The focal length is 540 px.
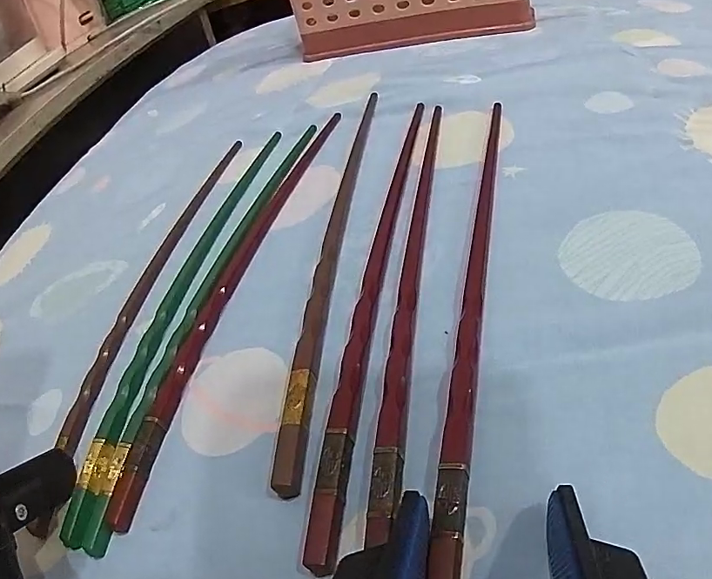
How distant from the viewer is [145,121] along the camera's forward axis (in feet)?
1.450

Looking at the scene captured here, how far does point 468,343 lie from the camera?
0.519ft

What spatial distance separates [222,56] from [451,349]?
48.8 centimetres

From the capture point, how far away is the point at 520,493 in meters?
0.121

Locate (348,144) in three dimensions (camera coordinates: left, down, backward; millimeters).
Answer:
(6, -76, -276)

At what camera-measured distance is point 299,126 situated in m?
0.312

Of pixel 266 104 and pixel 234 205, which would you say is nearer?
pixel 234 205

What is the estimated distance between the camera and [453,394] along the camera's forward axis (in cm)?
14.7

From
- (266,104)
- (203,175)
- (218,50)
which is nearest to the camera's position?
(203,175)

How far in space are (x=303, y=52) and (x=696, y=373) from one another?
0.417m

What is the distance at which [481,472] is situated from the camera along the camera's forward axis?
0.422ft

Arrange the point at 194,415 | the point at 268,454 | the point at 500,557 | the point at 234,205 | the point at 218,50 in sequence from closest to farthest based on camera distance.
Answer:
the point at 500,557 < the point at 268,454 < the point at 194,415 < the point at 234,205 < the point at 218,50

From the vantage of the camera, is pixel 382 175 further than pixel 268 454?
Yes

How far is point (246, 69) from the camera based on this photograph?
45.3 cm

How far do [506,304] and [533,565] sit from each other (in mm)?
84

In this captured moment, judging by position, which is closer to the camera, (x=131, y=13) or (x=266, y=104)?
(x=266, y=104)

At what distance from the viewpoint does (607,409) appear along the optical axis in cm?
12.9

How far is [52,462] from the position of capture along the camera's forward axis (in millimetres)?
165

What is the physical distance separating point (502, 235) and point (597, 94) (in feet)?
0.418

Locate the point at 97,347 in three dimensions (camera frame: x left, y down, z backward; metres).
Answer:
(0.119, 0.021, -0.224)

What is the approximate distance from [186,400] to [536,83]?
240 mm

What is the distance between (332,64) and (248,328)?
266 millimetres

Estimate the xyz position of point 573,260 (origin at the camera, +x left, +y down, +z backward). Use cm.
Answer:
(-7.2, -1.1, -17.1)
